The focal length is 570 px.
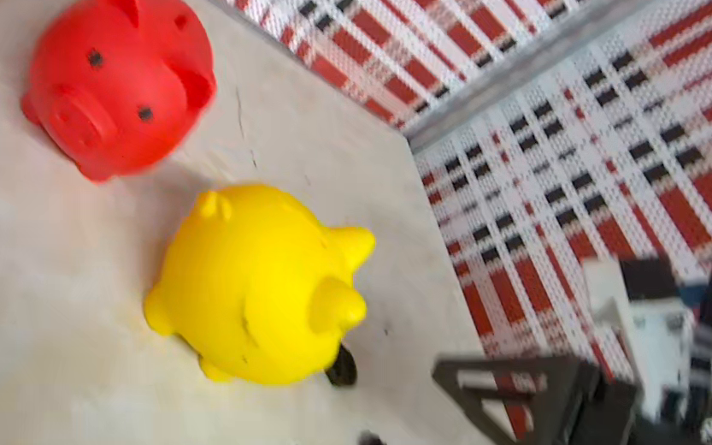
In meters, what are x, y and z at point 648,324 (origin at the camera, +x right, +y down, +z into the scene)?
(0.155, 0.051, 0.376)

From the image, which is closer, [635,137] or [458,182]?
[635,137]

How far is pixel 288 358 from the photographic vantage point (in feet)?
1.05

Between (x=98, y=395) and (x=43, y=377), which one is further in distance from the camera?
(x=98, y=395)

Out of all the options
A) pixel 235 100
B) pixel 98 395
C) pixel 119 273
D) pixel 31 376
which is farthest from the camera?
pixel 235 100

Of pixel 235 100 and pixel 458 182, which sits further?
pixel 458 182

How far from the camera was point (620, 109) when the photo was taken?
2.648 feet

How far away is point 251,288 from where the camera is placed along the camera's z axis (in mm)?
303

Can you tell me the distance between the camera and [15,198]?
288 mm

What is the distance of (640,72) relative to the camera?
0.81 metres

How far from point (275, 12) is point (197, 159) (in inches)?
13.01

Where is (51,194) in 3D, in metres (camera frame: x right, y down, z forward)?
(-0.179, -0.015, 0.310)

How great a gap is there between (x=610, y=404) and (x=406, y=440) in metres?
0.21

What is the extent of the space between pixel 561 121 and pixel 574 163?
0.196 ft

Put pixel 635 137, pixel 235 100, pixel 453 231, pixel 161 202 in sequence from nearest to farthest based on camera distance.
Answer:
1. pixel 161 202
2. pixel 235 100
3. pixel 635 137
4. pixel 453 231

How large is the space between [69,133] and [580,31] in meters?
0.73

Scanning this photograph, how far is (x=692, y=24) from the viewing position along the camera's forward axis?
784 millimetres

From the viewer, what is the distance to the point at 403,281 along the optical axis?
65.2 cm

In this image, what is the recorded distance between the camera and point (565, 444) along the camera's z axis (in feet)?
1.08

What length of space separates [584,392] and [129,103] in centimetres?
27.2

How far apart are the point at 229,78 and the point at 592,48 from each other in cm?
52.4

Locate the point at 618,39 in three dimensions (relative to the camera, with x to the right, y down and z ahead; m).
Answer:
(0.321, -0.223, 0.830)

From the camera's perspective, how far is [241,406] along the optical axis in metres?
0.37
